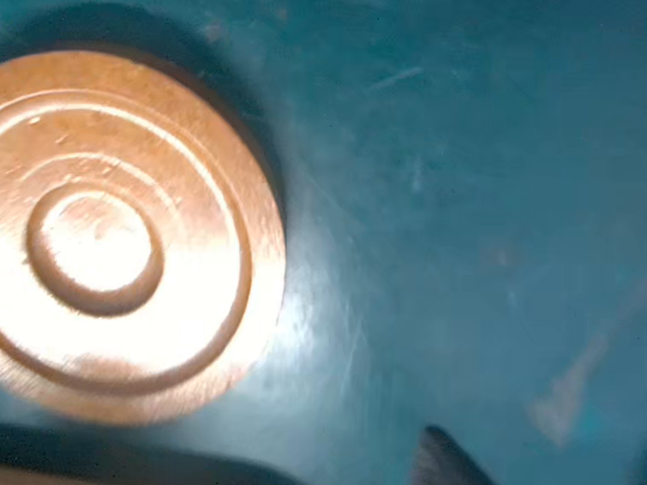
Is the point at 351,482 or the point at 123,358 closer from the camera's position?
the point at 123,358

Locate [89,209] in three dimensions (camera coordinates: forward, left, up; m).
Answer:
(0.150, 0.064, 0.008)

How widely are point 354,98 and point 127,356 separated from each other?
0.096 meters

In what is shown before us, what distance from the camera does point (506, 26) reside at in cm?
14.3

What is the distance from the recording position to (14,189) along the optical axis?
14.5 cm

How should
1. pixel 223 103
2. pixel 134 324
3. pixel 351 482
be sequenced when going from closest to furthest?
1. pixel 223 103
2. pixel 134 324
3. pixel 351 482

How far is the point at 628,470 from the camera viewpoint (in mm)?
205

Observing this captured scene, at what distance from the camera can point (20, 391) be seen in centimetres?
17.3

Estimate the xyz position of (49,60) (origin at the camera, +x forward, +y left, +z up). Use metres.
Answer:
(0.128, 0.067, 0.042)

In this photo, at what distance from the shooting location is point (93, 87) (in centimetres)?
13.2

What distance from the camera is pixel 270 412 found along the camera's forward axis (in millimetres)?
193

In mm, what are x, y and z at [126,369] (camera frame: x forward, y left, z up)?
(173, 59, -35)

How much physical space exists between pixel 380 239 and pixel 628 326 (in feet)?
0.222

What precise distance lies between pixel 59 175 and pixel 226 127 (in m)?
0.048

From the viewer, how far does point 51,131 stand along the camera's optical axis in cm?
13.8

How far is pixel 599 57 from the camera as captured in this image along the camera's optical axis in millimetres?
148

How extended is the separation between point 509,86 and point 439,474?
89 mm

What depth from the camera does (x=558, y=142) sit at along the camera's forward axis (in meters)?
0.157

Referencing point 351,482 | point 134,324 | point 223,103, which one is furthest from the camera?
point 351,482

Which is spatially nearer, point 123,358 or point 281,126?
point 281,126

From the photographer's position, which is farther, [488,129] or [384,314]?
[384,314]

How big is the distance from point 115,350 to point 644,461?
155mm

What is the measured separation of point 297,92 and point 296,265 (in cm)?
4.7
